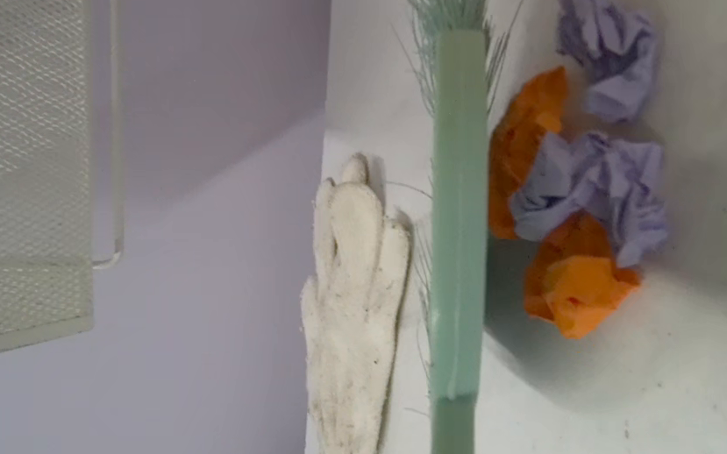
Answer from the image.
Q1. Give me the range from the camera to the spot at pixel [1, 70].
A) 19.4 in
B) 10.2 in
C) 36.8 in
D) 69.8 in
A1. B) 10.2 in

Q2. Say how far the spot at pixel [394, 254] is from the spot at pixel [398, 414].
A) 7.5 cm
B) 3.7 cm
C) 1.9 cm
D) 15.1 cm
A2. A) 7.5 cm

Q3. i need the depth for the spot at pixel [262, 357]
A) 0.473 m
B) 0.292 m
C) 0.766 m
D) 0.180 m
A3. A) 0.473 m

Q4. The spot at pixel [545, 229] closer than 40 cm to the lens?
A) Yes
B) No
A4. A) Yes

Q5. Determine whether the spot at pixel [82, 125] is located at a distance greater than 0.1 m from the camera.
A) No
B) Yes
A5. B) Yes

